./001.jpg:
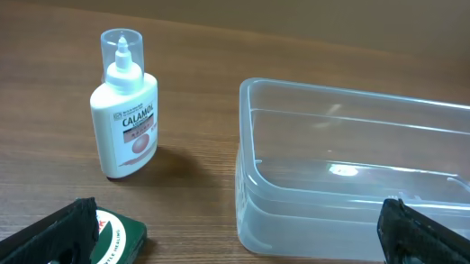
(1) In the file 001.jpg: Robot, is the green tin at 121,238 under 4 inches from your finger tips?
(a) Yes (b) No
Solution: b
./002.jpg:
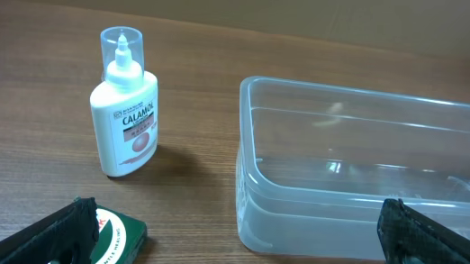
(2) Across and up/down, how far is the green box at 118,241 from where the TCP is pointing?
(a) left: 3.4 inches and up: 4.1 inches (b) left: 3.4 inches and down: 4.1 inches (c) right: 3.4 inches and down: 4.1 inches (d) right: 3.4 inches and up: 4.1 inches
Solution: b
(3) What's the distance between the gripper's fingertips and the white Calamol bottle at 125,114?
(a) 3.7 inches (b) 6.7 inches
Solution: b
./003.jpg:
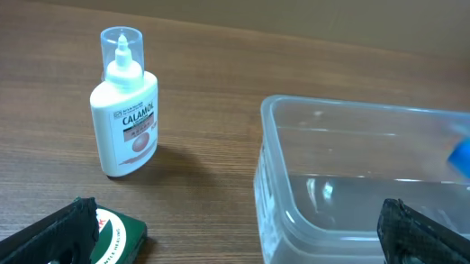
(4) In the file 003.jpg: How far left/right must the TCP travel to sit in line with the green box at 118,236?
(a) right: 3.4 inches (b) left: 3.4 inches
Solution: b
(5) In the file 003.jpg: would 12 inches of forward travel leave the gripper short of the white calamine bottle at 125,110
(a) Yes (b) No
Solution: b
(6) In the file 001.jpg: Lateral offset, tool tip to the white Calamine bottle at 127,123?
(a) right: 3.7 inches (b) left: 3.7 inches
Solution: b
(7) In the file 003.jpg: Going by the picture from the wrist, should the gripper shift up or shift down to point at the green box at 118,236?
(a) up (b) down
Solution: b
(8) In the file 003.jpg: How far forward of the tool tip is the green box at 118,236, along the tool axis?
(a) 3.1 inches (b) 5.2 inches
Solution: a
